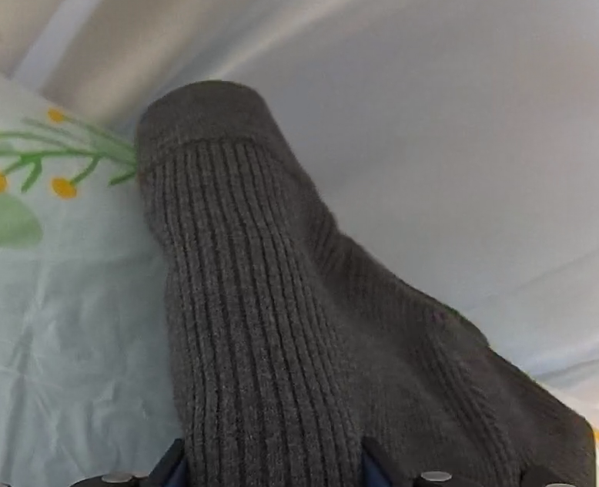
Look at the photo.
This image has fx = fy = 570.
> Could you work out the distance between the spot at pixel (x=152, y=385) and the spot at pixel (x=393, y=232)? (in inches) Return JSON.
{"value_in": 10.4}
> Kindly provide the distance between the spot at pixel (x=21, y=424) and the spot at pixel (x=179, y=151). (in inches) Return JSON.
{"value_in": 4.1}
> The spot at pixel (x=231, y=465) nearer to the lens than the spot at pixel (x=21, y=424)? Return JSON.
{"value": true}
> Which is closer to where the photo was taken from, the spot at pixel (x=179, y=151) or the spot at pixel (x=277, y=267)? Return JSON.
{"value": "spot at pixel (x=277, y=267)"}
